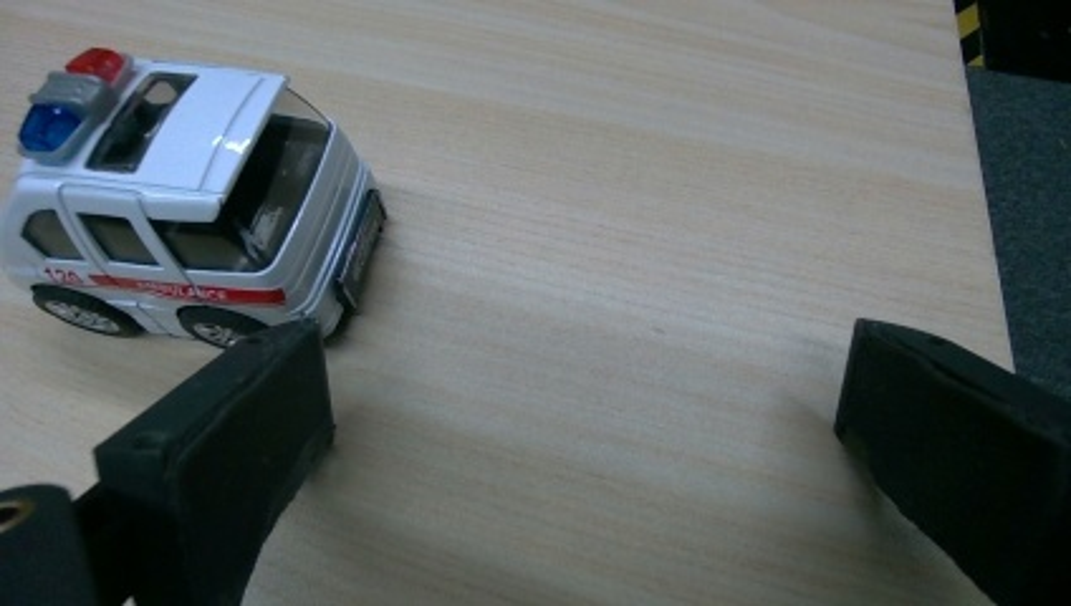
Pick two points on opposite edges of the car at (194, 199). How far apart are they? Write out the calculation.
Actual size ≈ 4.9 cm
Edges: (175, 335), (214, 67)
Size in pixels = √((214 − 175)² + (335 − 67)²) = 271 px
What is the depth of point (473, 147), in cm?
13.1
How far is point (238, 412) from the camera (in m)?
0.062
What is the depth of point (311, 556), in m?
0.088
